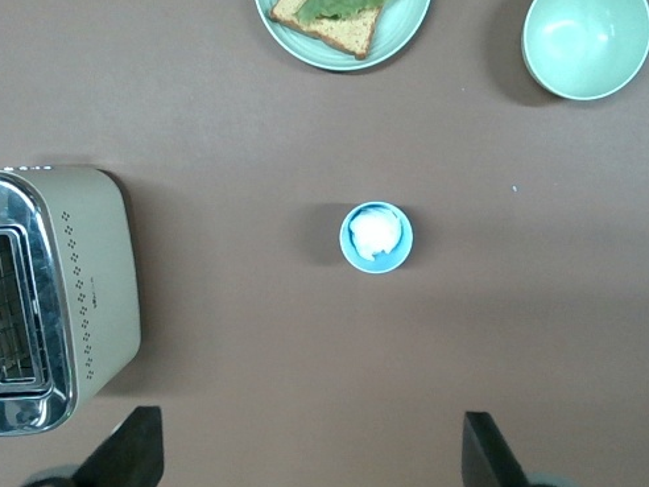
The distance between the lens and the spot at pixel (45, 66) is 61 cm.
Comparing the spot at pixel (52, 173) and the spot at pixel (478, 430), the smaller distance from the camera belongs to the spot at pixel (478, 430).
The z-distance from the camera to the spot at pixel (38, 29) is 60 cm.
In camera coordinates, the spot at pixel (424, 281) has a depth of 63 cm.
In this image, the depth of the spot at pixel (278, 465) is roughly 68 cm.
